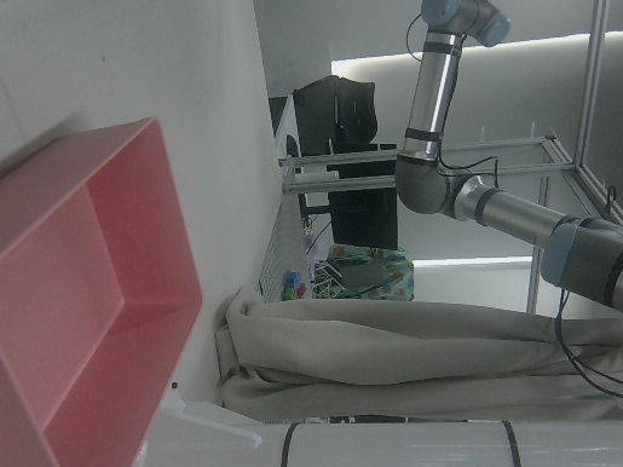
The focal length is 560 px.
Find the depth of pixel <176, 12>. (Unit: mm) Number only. 818
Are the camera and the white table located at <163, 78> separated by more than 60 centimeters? yes
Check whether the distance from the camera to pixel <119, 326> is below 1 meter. yes
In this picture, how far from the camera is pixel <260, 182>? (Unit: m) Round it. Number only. 1.35
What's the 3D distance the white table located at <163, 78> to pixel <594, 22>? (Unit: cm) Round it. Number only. 106
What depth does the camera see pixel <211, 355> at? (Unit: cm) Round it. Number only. 91
